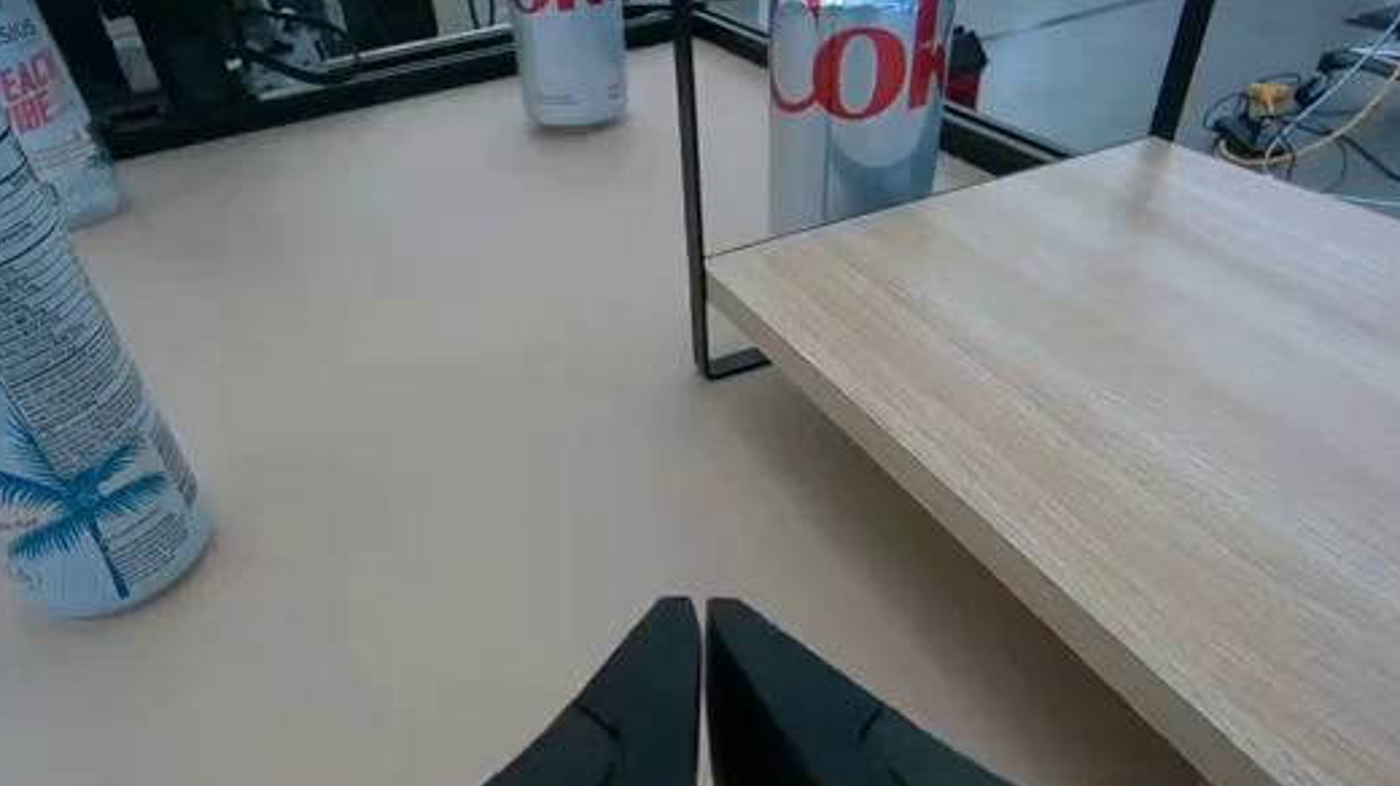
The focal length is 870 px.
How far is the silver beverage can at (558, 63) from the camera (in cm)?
52.9
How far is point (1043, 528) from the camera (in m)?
0.19
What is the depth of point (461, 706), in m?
0.22
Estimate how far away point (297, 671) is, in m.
0.24
